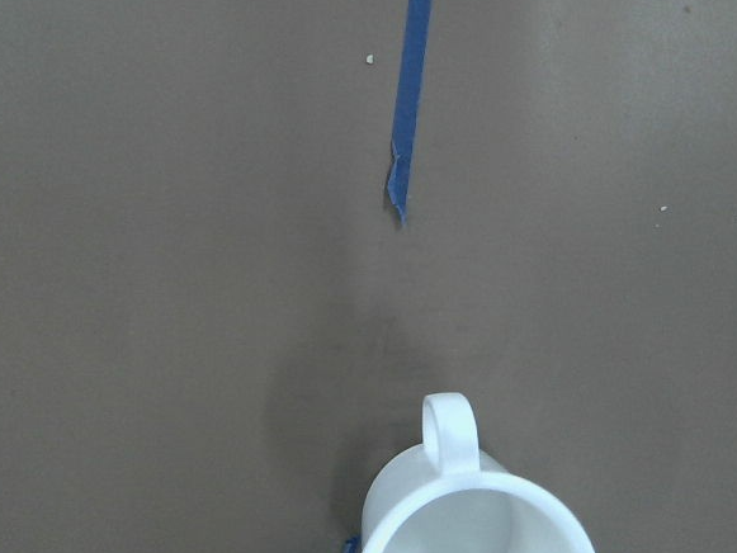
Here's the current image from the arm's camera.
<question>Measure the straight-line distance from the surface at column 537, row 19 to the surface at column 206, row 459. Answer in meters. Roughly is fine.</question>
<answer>0.23 meters.</answer>
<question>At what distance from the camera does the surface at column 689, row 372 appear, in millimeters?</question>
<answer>250 millimeters.</answer>
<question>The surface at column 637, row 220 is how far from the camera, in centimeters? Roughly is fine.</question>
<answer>25 centimeters.</answer>
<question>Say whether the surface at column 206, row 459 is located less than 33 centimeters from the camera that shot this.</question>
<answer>Yes.</answer>
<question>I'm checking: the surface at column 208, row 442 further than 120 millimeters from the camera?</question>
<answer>Yes.</answer>
